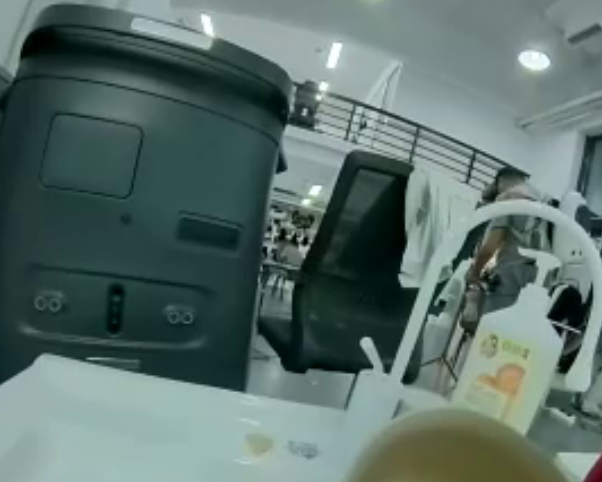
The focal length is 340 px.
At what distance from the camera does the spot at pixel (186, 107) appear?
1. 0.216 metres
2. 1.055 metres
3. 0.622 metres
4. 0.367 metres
3

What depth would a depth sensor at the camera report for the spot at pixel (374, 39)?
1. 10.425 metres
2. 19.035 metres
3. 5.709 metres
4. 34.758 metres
3

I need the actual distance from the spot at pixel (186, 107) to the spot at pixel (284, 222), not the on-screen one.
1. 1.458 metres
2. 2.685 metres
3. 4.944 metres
3

